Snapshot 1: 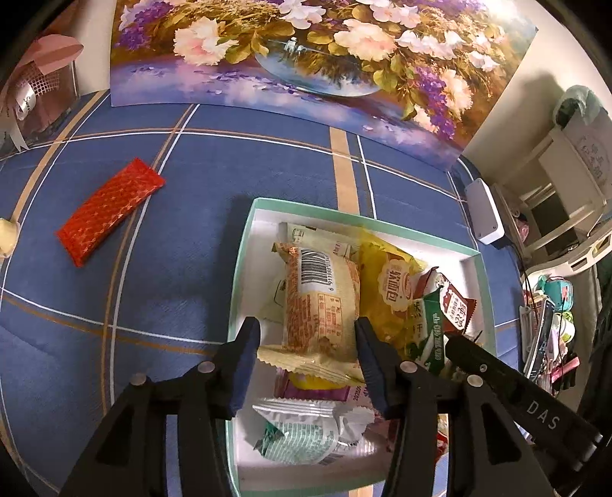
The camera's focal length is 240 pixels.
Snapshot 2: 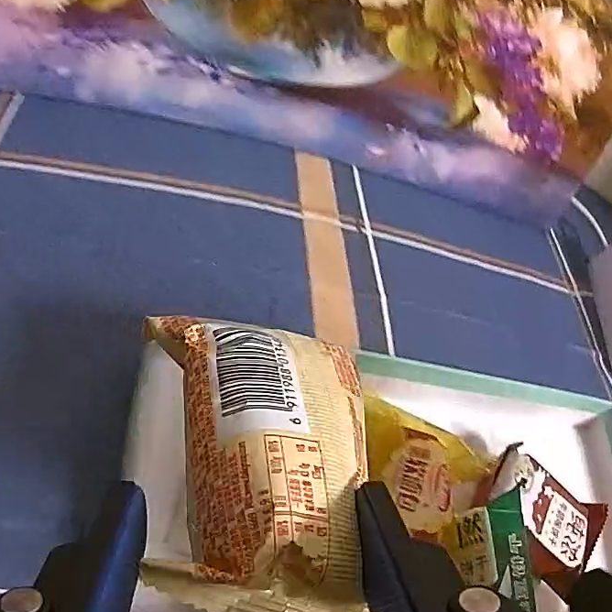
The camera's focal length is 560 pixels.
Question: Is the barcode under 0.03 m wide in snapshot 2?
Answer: yes

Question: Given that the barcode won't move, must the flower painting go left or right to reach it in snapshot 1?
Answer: left

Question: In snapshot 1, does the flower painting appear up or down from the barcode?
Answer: up

